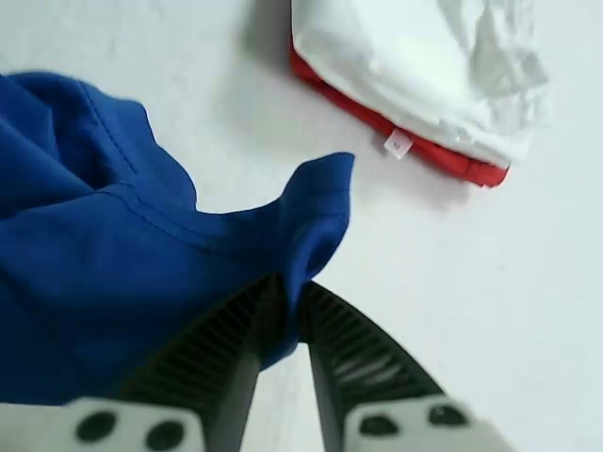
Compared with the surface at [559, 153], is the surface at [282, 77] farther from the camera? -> No
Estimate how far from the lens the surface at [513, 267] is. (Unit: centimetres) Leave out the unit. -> 29.0
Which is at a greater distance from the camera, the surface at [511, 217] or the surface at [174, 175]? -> surface at [511, 217]
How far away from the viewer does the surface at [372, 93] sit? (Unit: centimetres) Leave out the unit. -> 21.9
